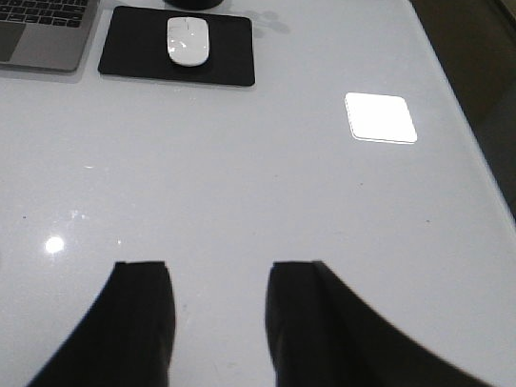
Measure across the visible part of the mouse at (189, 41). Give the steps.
True size ~ 5.7 cm
Opposite edges: (167, 41), (208, 41)
Size in the image = 208 - 167 = 41 px
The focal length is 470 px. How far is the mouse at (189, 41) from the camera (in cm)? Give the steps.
Depth = focal length * true size / size in the image = 470 * 5.7 / 41 = 65.3 cm
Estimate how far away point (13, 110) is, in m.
0.558
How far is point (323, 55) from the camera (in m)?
0.685
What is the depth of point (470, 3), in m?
1.213
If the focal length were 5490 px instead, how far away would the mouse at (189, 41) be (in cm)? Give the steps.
Depth = focal length * true size / size in the image = 5490 * 5.7 / 41 = 763.2 cm
